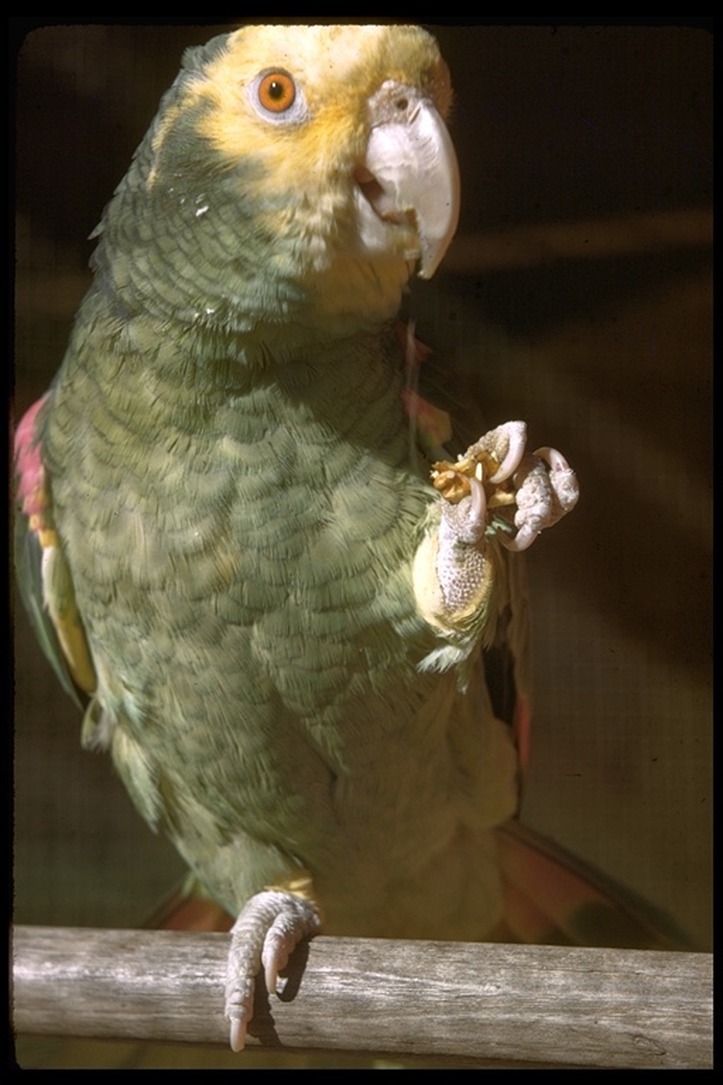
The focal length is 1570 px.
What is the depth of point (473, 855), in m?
0.524
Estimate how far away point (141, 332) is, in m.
0.439
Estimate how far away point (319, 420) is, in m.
0.441
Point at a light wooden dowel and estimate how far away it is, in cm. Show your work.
Location: (374, 995)
Edge pixels: (13, 978), (708, 1012)
Apparent size = √((708 - 13)² + (1012 - 978)²) = 696 px
Actual size ≈ 19.0 cm
Distance from the camera = focal length × actual size / apparent size = 1570 × 19.0 / 696 = 42.9 cm
